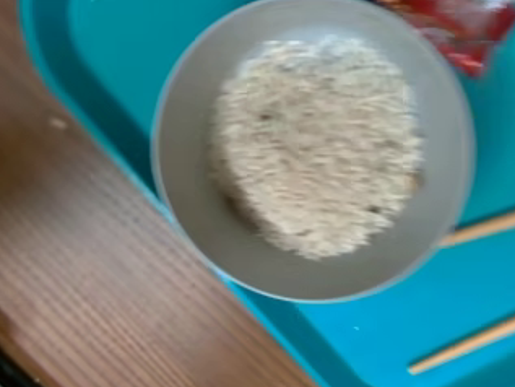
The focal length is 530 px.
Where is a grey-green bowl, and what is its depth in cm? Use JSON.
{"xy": [293, 17], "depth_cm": 21.2}
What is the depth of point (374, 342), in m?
0.282
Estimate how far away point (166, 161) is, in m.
0.209
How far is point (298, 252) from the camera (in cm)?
24.2
